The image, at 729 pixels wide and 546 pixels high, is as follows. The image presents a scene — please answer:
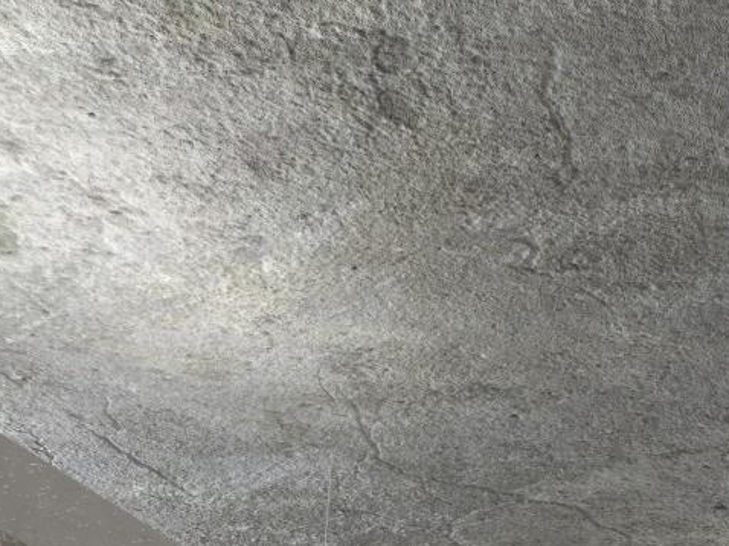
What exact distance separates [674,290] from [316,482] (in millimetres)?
1238

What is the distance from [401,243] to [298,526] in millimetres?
1570

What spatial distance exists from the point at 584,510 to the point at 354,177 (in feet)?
5.24

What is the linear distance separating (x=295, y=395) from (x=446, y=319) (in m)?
0.47

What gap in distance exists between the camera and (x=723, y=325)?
2253mm

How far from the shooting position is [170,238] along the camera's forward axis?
2.10 meters

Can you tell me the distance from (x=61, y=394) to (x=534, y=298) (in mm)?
1017

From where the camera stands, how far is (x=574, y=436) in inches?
109

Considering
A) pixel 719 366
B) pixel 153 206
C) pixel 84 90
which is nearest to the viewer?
pixel 84 90

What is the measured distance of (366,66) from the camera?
5.46ft

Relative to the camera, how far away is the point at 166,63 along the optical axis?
5.55ft

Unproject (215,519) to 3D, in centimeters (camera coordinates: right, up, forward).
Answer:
(-37, -62, 343)

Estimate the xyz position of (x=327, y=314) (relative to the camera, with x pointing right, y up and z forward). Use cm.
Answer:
(-6, -7, 231)

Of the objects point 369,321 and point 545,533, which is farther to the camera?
point 545,533

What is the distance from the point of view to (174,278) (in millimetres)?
2220

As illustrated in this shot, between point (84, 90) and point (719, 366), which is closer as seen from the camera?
point (84, 90)

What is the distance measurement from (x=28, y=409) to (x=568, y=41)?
5.27 ft

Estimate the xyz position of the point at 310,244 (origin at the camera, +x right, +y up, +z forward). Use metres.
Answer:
(-0.08, 0.04, 2.09)

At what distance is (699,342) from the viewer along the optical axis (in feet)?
7.60

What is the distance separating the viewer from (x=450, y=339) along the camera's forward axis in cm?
237

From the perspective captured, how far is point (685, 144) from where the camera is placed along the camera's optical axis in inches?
69.5

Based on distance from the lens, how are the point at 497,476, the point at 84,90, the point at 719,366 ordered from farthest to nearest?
the point at 497,476
the point at 719,366
the point at 84,90

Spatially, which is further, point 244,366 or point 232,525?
point 232,525
